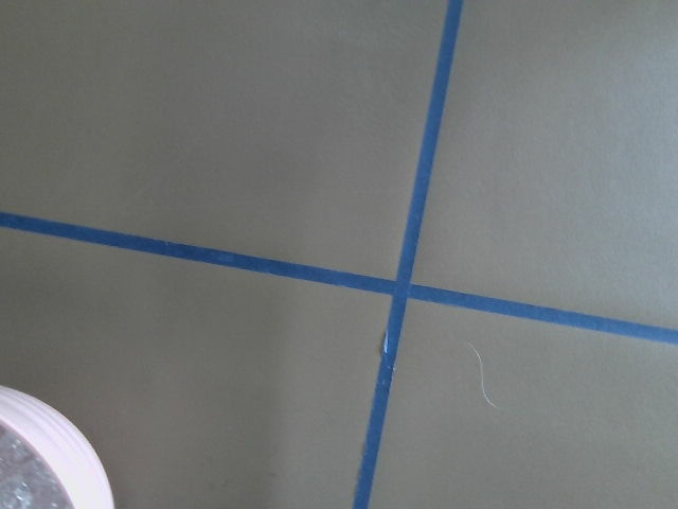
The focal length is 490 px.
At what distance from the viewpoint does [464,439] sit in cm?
33.2

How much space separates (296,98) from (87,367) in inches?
8.97

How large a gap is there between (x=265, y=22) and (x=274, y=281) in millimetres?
175

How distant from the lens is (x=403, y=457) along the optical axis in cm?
33.1

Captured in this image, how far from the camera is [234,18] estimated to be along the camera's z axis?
331 millimetres

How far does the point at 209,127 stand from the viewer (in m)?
0.330

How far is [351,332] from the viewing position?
33.0 cm

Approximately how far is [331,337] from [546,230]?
164mm

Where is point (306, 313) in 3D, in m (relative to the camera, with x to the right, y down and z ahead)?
(-0.023, 0.041, 0.330)

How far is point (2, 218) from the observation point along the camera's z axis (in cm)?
32.6

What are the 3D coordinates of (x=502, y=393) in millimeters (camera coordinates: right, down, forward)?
(110, 96, 333)

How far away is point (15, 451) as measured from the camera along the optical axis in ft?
0.950

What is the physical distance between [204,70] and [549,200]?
0.250 meters

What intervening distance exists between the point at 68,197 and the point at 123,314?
0.283 feet

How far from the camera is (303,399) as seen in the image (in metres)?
0.329

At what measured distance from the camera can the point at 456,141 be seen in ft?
1.094

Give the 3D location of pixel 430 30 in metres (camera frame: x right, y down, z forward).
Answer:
(0.062, -0.152, 0.334)

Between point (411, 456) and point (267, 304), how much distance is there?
0.141 metres
